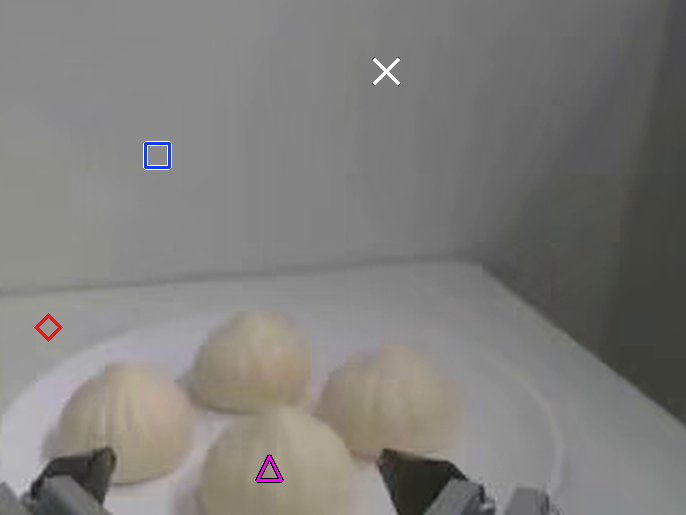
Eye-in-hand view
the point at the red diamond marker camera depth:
602 millimetres.
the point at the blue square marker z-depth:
665 millimetres.
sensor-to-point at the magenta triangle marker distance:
322 millimetres.
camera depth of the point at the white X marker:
696 millimetres.
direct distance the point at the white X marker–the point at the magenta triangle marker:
469 millimetres.
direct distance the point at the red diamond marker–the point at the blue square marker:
194 millimetres.
